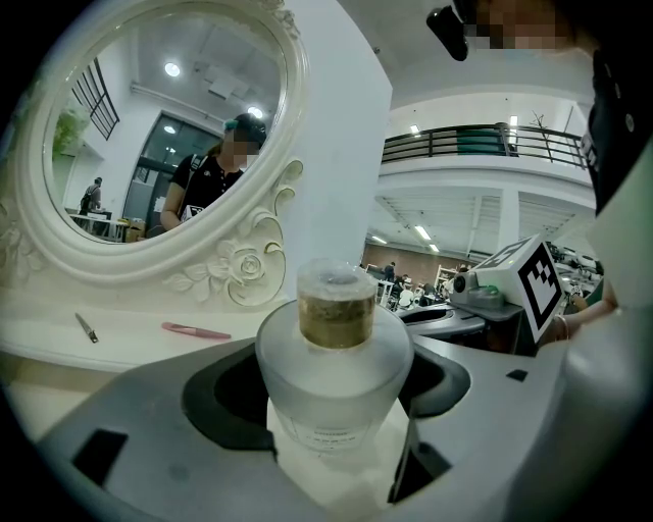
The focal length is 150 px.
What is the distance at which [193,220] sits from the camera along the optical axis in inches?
7.04

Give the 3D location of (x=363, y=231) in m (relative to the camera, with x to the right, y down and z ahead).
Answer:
(0.133, -0.113, 0.586)

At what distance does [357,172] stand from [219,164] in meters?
0.42

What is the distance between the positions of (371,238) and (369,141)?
4.22 m

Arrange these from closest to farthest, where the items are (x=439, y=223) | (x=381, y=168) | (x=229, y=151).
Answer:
1. (x=229, y=151)
2. (x=381, y=168)
3. (x=439, y=223)

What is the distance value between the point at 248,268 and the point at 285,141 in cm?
24.7

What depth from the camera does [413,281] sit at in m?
4.75

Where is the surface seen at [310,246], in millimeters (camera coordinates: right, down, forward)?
(-52, -40, 417)

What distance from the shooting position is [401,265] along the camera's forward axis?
5015 mm

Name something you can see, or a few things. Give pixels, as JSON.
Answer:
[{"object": "small container", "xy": [334, 351]}]

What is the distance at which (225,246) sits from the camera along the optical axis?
0.751 ft

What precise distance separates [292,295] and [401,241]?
189.85 inches

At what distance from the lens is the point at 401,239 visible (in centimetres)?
447.6

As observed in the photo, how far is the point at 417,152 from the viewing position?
7.365 feet

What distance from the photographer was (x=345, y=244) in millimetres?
522

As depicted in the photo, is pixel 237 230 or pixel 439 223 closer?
pixel 237 230

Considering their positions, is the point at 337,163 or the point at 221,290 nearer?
the point at 221,290

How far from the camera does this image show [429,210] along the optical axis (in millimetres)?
3092
